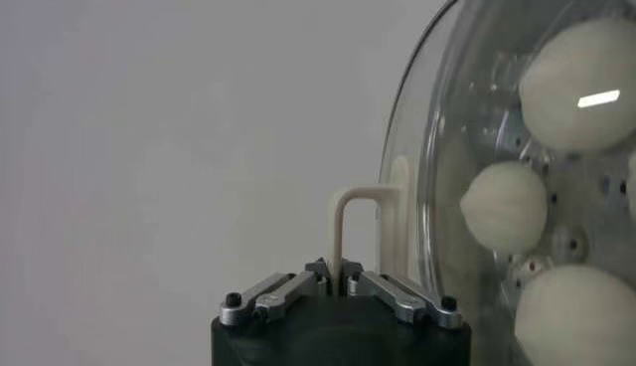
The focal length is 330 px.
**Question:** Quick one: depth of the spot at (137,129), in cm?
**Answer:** About 50.7 cm from the camera.

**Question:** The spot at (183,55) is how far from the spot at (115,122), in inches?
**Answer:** Approximately 5.9 in.

